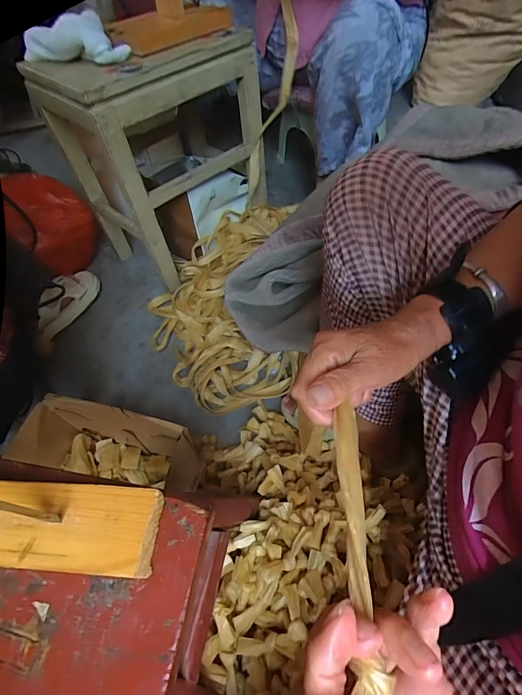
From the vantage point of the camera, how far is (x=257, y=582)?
43.8 cm

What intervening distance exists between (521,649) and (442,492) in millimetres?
105

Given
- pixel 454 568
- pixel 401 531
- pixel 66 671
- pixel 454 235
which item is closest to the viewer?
pixel 66 671

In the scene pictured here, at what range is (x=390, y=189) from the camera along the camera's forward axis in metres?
0.339

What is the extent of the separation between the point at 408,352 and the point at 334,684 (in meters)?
0.190

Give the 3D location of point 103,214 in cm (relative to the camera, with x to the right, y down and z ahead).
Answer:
(-37.8, -31.8, 86.0)

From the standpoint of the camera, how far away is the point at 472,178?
617mm

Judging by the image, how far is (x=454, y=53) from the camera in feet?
3.934

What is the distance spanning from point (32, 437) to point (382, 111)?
0.834 metres

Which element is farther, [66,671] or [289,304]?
[289,304]

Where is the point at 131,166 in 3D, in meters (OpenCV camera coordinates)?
(-0.231, -0.321, 0.639)

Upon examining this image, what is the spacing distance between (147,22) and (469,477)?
0.853m

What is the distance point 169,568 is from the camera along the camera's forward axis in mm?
205

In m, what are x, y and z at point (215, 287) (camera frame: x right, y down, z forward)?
(-0.104, -0.137, 0.823)

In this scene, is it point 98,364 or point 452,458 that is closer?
point 452,458

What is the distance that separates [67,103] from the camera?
58.1 centimetres

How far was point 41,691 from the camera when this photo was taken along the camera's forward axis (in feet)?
0.584

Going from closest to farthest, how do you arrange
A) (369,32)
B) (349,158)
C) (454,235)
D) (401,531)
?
(454,235), (401,531), (369,32), (349,158)

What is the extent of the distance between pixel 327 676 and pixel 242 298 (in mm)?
581

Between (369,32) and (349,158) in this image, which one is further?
(349,158)

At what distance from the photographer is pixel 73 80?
552mm

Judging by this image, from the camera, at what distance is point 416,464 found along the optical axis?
56.7 cm

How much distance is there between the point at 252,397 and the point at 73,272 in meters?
0.592
